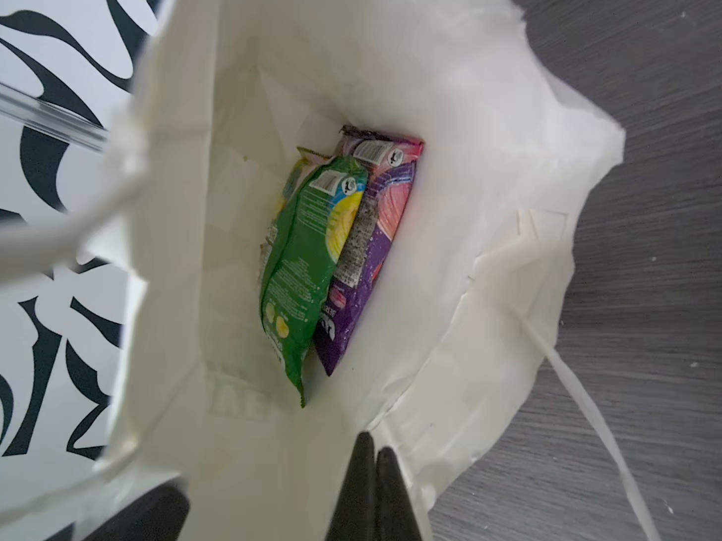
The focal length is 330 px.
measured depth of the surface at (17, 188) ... 549 mm
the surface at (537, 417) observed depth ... 172 mm
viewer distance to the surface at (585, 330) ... 164 mm
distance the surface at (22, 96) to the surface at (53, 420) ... 466 mm
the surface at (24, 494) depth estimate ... 523 mm
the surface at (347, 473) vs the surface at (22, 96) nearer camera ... the surface at (347, 473)
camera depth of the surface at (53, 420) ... 555 mm
